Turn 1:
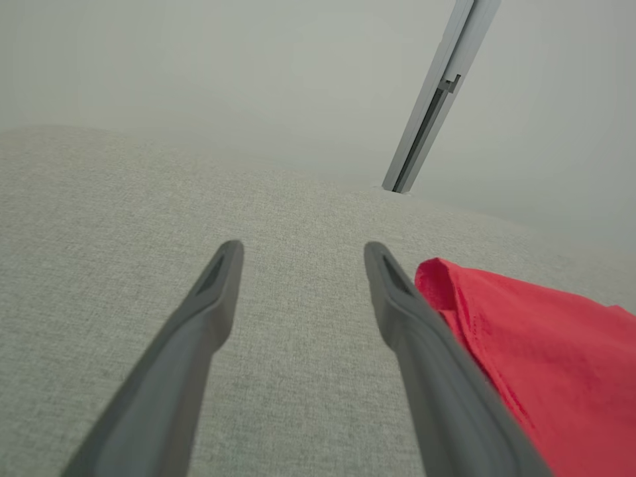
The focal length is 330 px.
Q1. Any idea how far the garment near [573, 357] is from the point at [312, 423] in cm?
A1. 16.7 centimetres

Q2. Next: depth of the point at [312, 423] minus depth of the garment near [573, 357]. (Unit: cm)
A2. About -3.6 centimetres.

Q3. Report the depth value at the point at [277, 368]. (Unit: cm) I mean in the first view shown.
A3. 18.2 centimetres.

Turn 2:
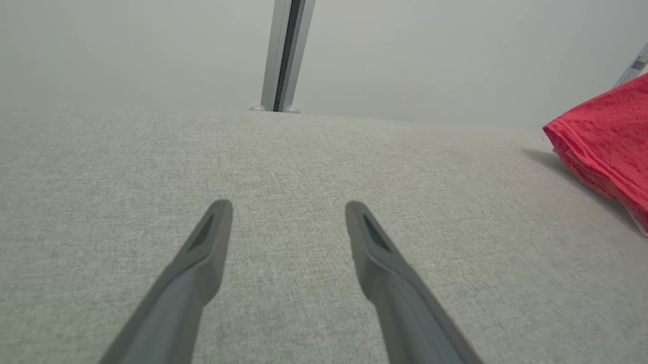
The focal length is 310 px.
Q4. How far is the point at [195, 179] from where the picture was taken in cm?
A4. Maybe 19.4 centimetres.

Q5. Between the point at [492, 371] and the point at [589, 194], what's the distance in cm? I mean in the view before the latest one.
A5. My estimate is 81.4 centimetres.

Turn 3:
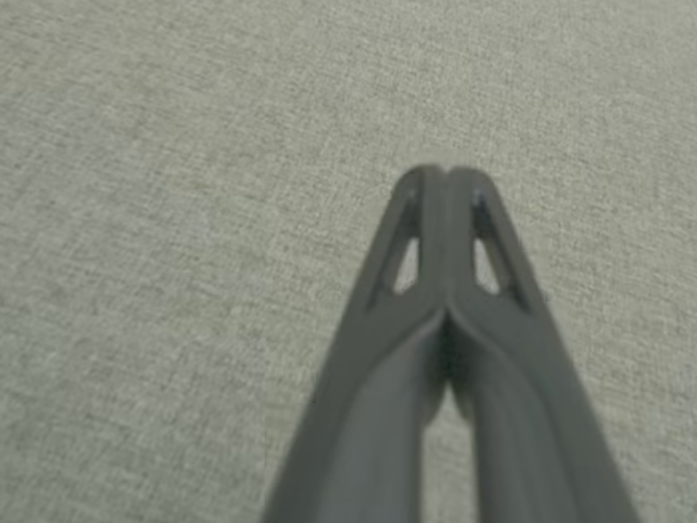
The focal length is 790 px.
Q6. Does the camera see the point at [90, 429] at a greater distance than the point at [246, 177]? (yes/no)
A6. no

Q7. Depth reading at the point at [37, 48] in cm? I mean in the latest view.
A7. Looks like 21.6 centimetres.

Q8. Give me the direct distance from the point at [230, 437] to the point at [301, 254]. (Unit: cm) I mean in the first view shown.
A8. Somewhere around 14.0 centimetres.

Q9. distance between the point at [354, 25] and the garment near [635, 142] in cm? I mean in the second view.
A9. Best guess: 45.8 centimetres.

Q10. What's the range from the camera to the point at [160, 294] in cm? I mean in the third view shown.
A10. Maybe 17.7 centimetres.

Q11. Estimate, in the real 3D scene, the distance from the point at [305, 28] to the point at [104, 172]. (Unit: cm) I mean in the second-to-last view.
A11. roughly 48.7 centimetres

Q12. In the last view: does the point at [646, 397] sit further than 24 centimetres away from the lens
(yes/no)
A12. no

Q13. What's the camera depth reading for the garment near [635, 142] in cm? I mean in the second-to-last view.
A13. That's 31.3 centimetres.

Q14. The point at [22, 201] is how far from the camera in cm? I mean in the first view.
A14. Close to 24.5 centimetres.

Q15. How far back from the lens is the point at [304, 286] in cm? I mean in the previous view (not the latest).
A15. Somewhere near 14.8 centimetres.

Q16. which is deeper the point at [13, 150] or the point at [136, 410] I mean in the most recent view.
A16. That's the point at [13, 150].

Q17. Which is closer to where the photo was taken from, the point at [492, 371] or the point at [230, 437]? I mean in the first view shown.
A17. The point at [230, 437] is nearer.

